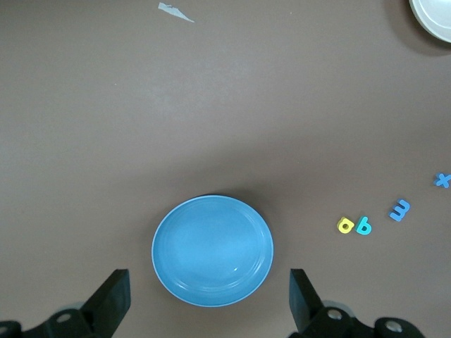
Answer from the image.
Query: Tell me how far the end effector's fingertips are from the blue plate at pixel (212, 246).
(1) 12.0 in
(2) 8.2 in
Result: 1
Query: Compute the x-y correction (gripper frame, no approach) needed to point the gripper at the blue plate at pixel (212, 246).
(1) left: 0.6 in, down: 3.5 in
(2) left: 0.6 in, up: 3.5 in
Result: 1
